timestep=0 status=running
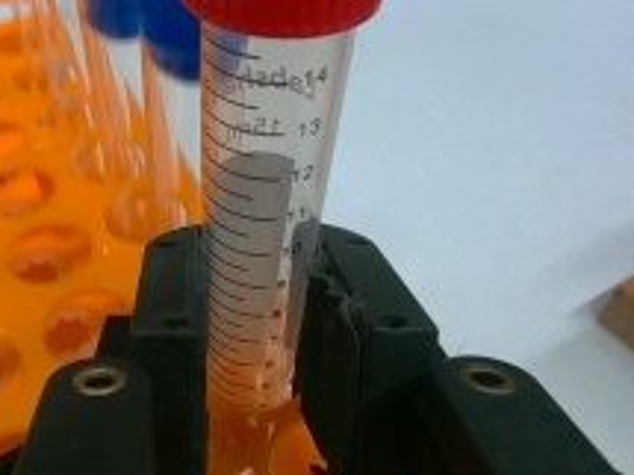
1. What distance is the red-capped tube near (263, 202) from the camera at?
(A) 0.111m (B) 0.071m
(B)
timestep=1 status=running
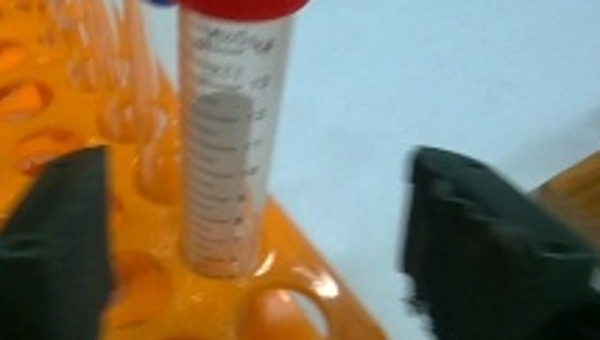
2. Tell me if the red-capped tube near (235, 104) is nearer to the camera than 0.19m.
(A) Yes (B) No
(A)
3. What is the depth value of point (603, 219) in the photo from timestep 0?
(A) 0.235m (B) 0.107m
(A)
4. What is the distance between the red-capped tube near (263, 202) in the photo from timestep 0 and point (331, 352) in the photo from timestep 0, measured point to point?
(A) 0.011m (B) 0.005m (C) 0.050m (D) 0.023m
(D)
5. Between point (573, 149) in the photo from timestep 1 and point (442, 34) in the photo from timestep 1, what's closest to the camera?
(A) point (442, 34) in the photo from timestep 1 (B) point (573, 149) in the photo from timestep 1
(B)
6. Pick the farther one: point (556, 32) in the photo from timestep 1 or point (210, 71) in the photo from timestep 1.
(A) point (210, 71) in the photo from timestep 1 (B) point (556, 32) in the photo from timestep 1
(B)
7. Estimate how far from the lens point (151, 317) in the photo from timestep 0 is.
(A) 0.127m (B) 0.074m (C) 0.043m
(B)
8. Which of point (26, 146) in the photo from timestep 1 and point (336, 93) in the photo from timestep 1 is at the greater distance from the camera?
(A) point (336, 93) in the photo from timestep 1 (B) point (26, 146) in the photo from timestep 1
(A)
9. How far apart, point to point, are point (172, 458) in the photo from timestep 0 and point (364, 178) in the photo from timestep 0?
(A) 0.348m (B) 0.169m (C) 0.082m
(B)
